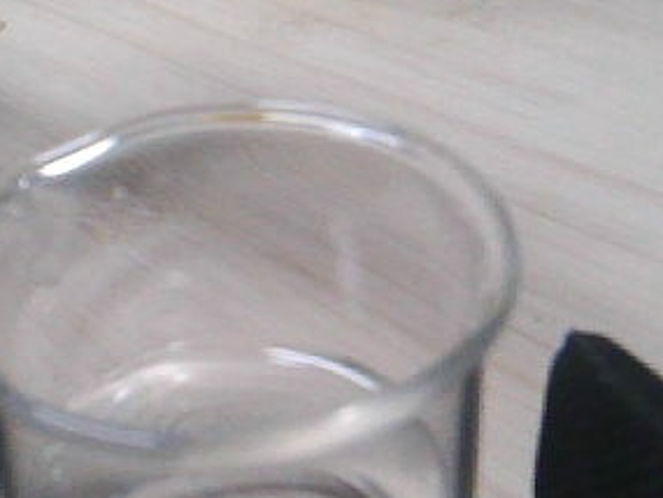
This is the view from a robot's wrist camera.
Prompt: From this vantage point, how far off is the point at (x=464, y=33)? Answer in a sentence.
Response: Relative to the camera, the point at (x=464, y=33) sits at a depth of 271 mm.

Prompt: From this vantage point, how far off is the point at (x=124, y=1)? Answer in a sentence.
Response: Relative to the camera, the point at (x=124, y=1) sits at a depth of 291 mm.

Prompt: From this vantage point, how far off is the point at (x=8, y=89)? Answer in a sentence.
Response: Relative to the camera, the point at (x=8, y=89) sits at a depth of 249 mm.

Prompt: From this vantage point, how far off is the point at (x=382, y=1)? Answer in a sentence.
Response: Relative to the camera, the point at (x=382, y=1) sits at a depth of 289 mm.

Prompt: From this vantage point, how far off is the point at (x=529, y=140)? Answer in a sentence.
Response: Relative to the camera, the point at (x=529, y=140) sits at a depth of 229 mm.

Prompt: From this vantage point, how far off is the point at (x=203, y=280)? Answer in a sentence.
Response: Relative to the camera, the point at (x=203, y=280) sits at a depth of 185 mm.

